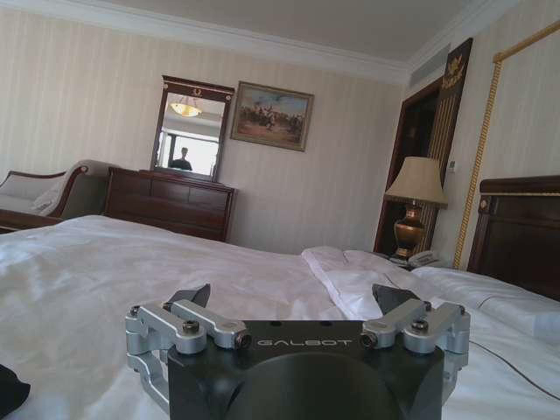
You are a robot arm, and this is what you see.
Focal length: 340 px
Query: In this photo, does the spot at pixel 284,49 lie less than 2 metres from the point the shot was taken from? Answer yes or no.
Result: No.
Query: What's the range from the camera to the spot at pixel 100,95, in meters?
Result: 3.58 metres.
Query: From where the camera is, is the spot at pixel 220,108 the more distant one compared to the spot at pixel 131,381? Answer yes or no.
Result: Yes.
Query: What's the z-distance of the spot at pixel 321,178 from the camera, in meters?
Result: 3.70 metres.
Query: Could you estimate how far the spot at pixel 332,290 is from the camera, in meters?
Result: 1.05 metres.
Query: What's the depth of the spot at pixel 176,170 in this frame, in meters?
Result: 3.59 metres.
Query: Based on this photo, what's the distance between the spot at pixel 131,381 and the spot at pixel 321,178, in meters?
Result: 3.35 metres.
